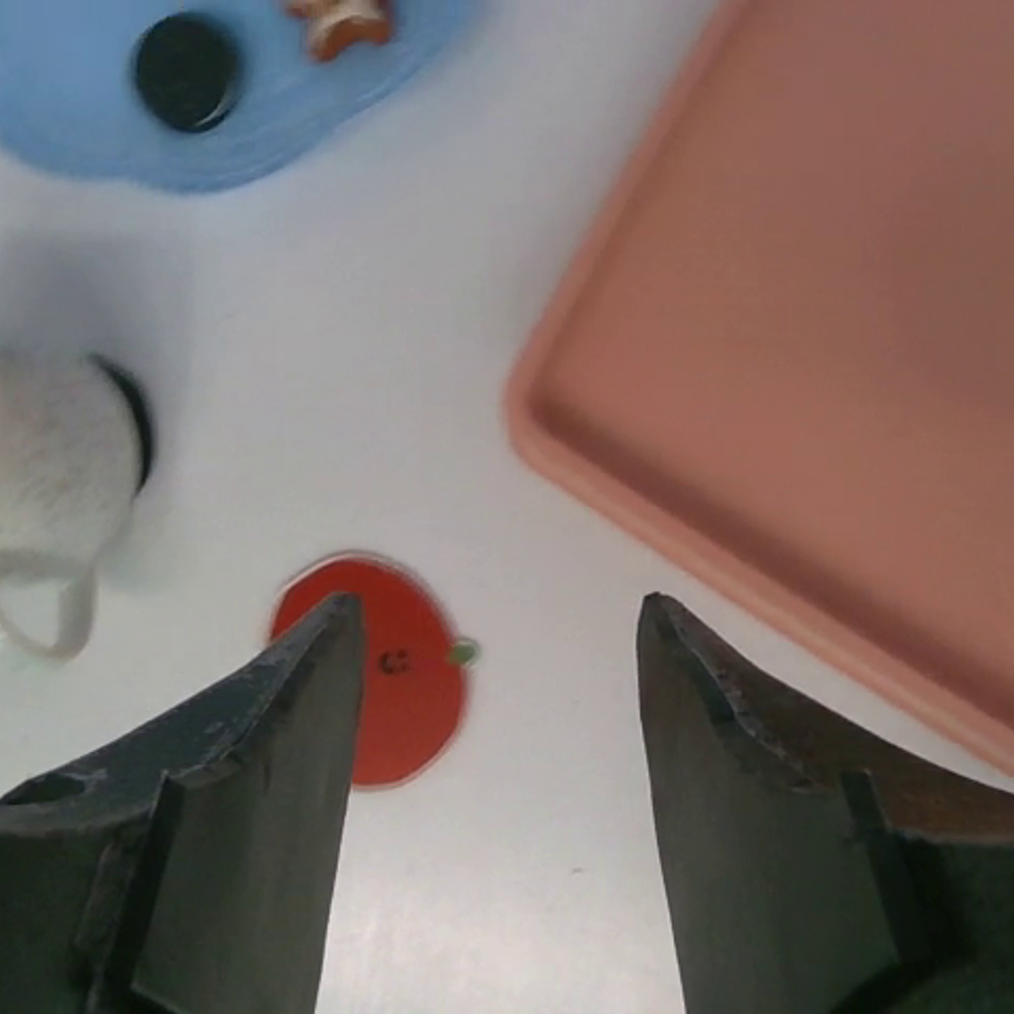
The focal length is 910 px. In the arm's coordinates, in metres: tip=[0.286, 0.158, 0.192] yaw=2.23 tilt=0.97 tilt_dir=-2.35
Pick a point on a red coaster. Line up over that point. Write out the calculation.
Red coaster: pixel (415, 681)
Going straight down, the gripper lands at: (601, 585)
Error right in the picture ≈ -0.070 m
Error up in the picture ≈ -0.036 m
Picture right, in the arm's axes = (cos(yaw), sin(yaw)) = (cos(2.23), sin(2.23)) = (-0.612, 0.790)
Picture up, in the arm's axes = (-sin(yaw), cos(yaw)) = (-0.790, -0.612)
Move = error right × picture right + error up × picture up = -0.070 × (-0.612, 0.790) + (-0.036) × (-0.790, -0.612) = (0.071, -0.033) m
Goal = tip + move = (0.286, 0.158) + (0.071, -0.033) = (0.357, 0.125) m
Distance to move = √(0.071² + (-0.033)²) = 0.078 m
Lined up before moving (within 0.02 m)? 0.078 ≥ 0.02, so no
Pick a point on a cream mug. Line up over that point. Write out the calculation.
Cream mug: pixel (28, 465)
Going straight down, the gripper lands at: (601, 585)
Error right in the picture ≈ -0.180 m
Error up in the picture ≈ 0.039 m
Picture right, in the arm's axes = (cos(yaw), sin(yaw)) = (cos(2.23), sin(2.23)) = (-0.612, 0.790)
Picture up, in the arm's axes = (-sin(yaw), cos(yaw)) = (-0.790, -0.612)
Move = error right × picture right + error up × picture up = -0.180 × (-0.612, 0.790) + 0.039 × (-0.790, -0.612) = (0.079, -0.166) m
Goal = tip + move = (0.286, 0.158) + (0.079, -0.166) = (0.365, -0.008) m
Distance to move = √(0.079² + (-0.166)²) = 0.184 m
Lined up before moving (within 0.02 m)? 0.184 ≥ 0.02, so no
